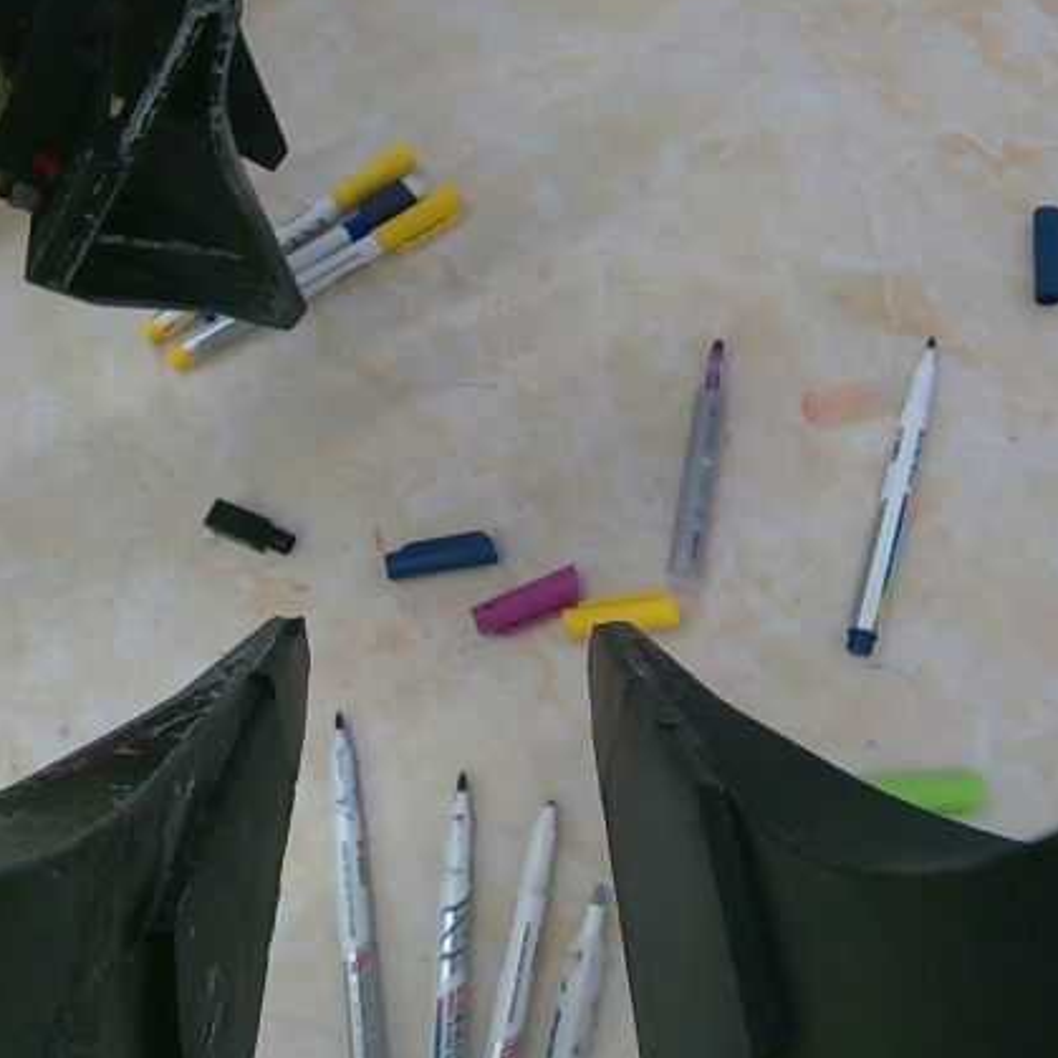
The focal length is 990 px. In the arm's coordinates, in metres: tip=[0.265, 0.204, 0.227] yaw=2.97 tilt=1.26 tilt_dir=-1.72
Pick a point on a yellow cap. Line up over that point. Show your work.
Yellow cap: pixel (665, 617)
Going straight down, the gripper lands at: (486, 794)
Gap right in the picture ≈ 0.065 m
Gap up in the picture ≈ 0.060 m
Picture right, in the arm's axes = (cos(yaw), sin(yaw)) = (cos(2.97), sin(2.97)) = (-0.985, 0.171)
Picture up, in the arm's axes = (-sin(yaw), cos(yaw)) = (-0.171, -0.985)
Move = gap right × picture right + gap up × picture up = 0.065 × (-0.985, 0.171) + 0.060 × (-0.171, -0.985) = (-0.074, -0.048) m
Goal = tip + move = (0.265, 0.204) + (-0.074, -0.048) = (0.191, 0.156) m
Length of the move = √((-0.074)² + (-0.048)²) = 0.088 m
Lined up to begin with (within 0.02 m)? 0.088 ≥ 0.02, so no
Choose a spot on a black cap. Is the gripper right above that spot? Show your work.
Black cap: pixel (228, 521)
Going straight down, the gripper lands at: (486, 794)
Gap right in the picture ≈ -0.098 m
Gap up in the picture ≈ 0.100 m
Picture right, in the arm's axes = (cos(yaw), sin(yaw)) = (cos(2.97), sin(2.97)) = (-0.985, 0.171)
Picture up, in the arm's axes = (-sin(yaw), cos(yaw)) = (-0.171, -0.985)
Move = gap right × picture right + gap up × picture up = -0.098 × (-0.985, 0.171) + 0.100 × (-0.171, -0.985) = (0.079, -0.115) m
Goal = tip + move = (0.265, 0.204) + (0.079, -0.115) = (0.344, 0.089) m
Length of the move = √(0.079² + (-0.115)²) = 0.140 m
Lined up (within 0.02 m)? 0.140 ≥ 0.02, so no
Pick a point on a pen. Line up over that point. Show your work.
Pen: pixel (912, 422)
Going straight down, the gripper lands at: (486, 794)
Gap right in the picture ≈ 0.163 m
Gap up in the picture ≈ 0.135 m
Picture right, in the arm's axes = (cos(yaw), sin(yaw)) = (cos(2.97), sin(2.97)) = (-0.985, 0.171)
Picture up, in the arm's axes = (-sin(yaw), cos(yaw)) = (-0.171, -0.985)
Move = gap right × picture right + gap up × picture up = 0.163 × (-0.985, 0.171) + 0.135 × (-0.171, -0.985) = (-0.184, -0.105) m
Goal = tip + move = (0.265, 0.204) + (-0.184, -0.105) = (0.081, 0.099) m
Length of the move = √((-0.184)² + (-0.105)²) = 0.212 m
Lined up to begin with (within 0.02 m)? 0.212 ≥ 0.02, so no
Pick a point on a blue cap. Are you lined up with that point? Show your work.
Blue cap: pixel (468, 549)
Going straight down, the gripper lands at: (486, 794)
Gap right in the picture ≈ -0.007 m
Gap up in the picture ≈ 0.087 m
Picture right, in the arm's axes = (cos(yaw), sin(yaw)) = (cos(2.97), sin(2.97)) = (-0.985, 0.171)
Picture up, in the arm's axes = (-sin(yaw), cos(yaw)) = (-0.171, -0.985)
Move = gap right × picture right + gap up × picture up = -0.007 × (-0.985, 0.171) + 0.087 × (-0.171, -0.985) = (-0.008, -0.087) m
Goal = tip + move = (0.265, 0.204) + (-0.008, -0.087) = (0.257, 0.117) m
Length of the move = √((-0.008)² + (-0.087)²) = 0.087 m
Lined up (within 0.02 m)? 0.087 ≥ 0.02, so no
